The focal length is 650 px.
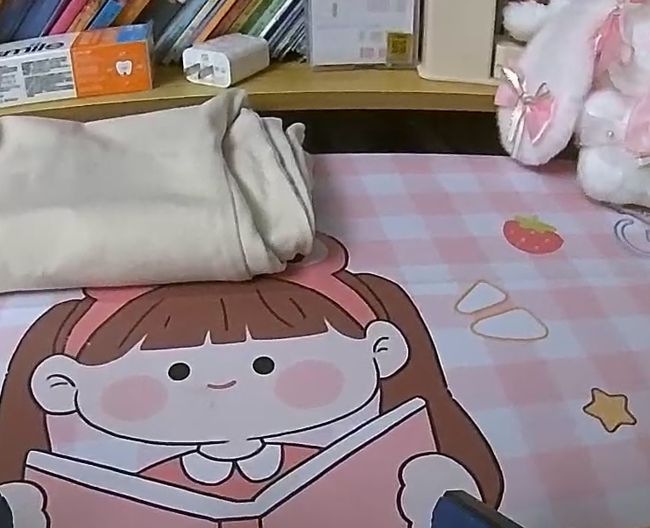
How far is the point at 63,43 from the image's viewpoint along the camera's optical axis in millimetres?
439

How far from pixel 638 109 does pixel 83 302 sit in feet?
1.158

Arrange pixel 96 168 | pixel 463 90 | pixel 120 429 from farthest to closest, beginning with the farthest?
pixel 463 90 > pixel 96 168 > pixel 120 429

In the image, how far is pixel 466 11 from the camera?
0.455m

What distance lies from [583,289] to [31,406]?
0.284 m

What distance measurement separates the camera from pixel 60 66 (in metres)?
0.431

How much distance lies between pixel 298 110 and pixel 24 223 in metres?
0.222

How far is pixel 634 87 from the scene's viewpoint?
1.247 ft

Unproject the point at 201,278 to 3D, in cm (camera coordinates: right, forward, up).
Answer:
(-6.1, 31.7, -0.7)

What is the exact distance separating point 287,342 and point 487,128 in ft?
0.992

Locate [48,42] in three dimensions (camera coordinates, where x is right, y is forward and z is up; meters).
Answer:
(-0.201, 0.445, 0.174)

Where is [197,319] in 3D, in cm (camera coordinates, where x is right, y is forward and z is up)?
(-6.0, 30.5, -2.6)

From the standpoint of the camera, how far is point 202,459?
0.774 feet

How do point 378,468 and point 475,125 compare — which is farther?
point 475,125

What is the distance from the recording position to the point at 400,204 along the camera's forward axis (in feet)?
1.316

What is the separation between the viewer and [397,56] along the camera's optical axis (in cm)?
49.1

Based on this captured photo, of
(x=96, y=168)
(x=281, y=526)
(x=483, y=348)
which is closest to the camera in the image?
(x=281, y=526)

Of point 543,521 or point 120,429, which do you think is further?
point 120,429

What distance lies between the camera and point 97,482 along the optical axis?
223mm

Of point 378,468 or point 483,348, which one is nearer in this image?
point 378,468

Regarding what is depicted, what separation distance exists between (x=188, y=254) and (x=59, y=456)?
11.6 centimetres

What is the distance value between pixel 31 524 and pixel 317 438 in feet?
0.372

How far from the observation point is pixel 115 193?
0.329 meters
